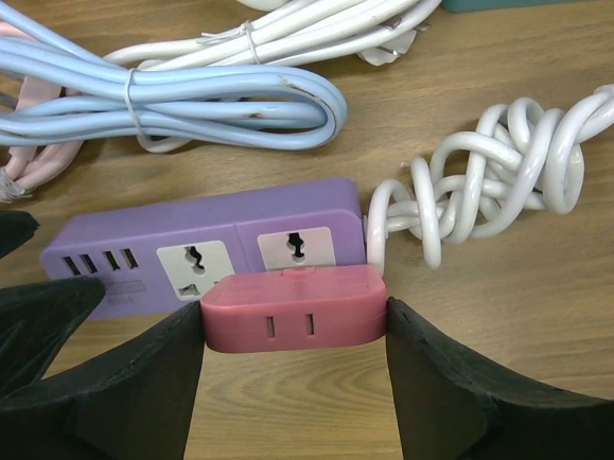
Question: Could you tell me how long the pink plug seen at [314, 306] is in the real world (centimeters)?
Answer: approx. 6 cm

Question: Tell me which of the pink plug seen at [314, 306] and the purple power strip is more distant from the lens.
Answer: the purple power strip

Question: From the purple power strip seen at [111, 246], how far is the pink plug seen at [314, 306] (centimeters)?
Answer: approx. 11 cm

